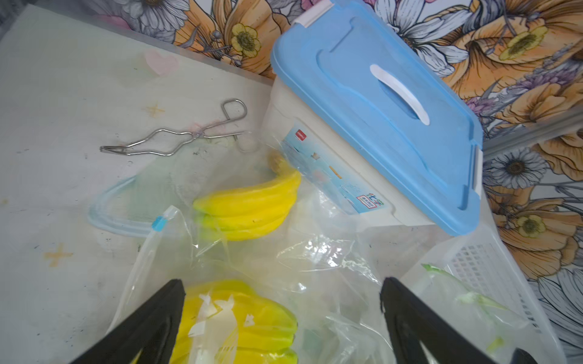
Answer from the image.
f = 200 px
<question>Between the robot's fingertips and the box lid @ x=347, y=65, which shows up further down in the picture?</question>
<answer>The robot's fingertips</answer>
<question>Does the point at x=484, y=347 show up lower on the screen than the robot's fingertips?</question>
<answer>Yes</answer>
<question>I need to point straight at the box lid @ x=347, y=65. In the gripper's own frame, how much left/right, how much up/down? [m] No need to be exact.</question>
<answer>Right by 0.08 m, up by 0.09 m</answer>
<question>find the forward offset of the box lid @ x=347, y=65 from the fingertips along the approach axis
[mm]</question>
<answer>Approximately 235 mm</answer>
